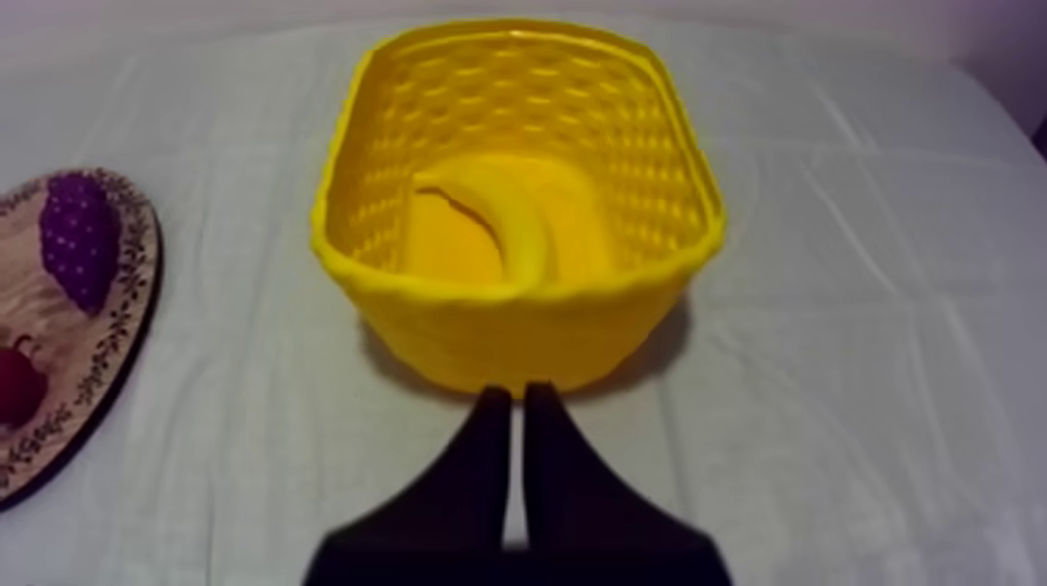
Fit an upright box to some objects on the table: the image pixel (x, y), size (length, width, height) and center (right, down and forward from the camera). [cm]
yellow basket: [510, 204]; [21.9, 17.9, 10.7]; [-0.3, -5.4, 32.8] cm

